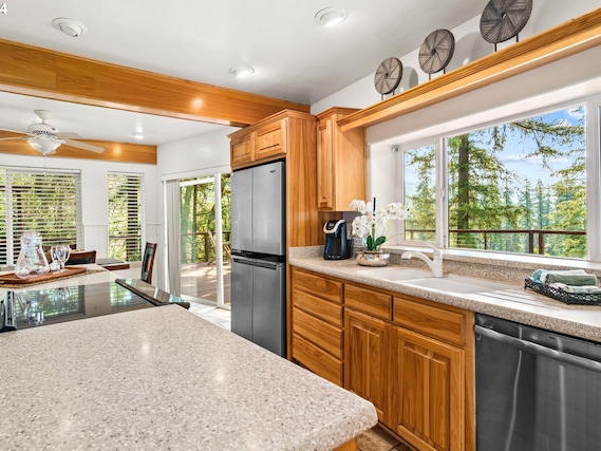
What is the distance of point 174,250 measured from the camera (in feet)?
18.8

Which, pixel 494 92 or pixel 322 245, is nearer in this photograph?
pixel 494 92

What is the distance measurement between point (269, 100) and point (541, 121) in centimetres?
236

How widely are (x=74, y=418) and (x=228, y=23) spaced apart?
7.55 ft

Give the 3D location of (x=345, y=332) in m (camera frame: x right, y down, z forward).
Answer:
(0.30, 0.70, 2.38)

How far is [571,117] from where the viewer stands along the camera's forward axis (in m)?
2.06

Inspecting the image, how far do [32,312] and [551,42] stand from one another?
236cm

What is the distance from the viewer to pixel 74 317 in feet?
3.93

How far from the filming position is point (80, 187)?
5.32 m

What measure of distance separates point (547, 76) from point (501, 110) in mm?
297

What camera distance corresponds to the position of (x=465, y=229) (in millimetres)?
3413

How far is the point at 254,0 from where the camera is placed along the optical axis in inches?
79.9

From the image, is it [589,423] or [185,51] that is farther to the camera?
[185,51]

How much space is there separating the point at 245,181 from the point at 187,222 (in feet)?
8.18

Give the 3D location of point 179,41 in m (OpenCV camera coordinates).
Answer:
(-0.83, -1.25, 2.46)

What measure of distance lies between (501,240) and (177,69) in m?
3.66

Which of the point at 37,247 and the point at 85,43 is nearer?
the point at 37,247

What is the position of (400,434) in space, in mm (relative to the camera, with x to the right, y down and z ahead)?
(535, 1117, 1934)

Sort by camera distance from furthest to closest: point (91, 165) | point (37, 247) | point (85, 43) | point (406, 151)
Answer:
point (91, 165) > point (406, 151) > point (85, 43) > point (37, 247)

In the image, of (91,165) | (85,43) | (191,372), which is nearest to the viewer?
(191,372)

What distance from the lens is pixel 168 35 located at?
7.79ft

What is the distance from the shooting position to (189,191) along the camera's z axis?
553 cm

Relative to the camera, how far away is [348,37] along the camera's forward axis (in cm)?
244
